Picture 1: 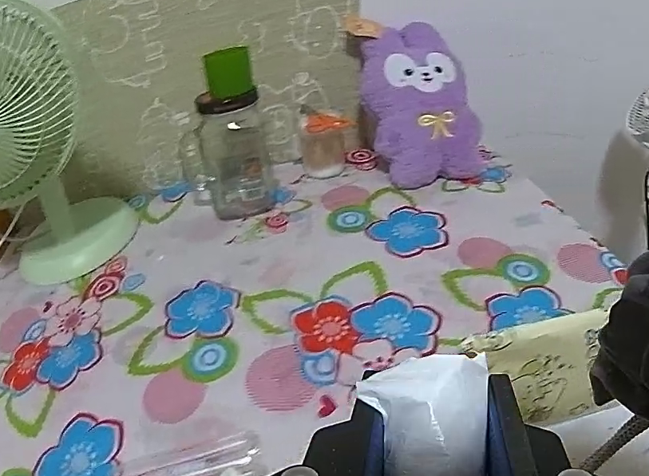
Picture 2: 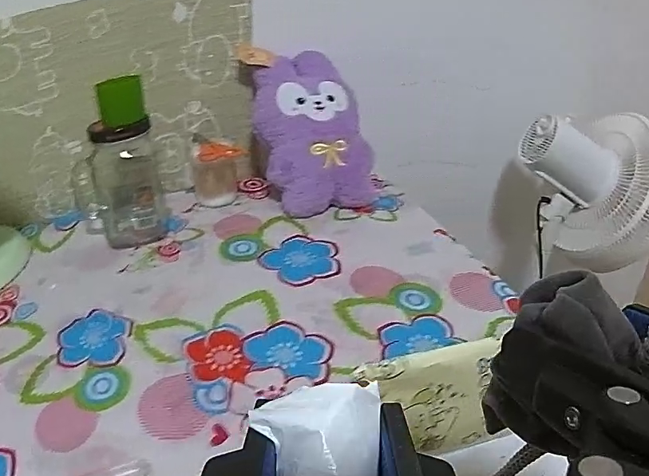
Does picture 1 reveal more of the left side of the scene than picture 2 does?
yes

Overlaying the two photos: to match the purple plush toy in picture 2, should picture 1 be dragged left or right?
left

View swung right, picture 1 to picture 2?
yes

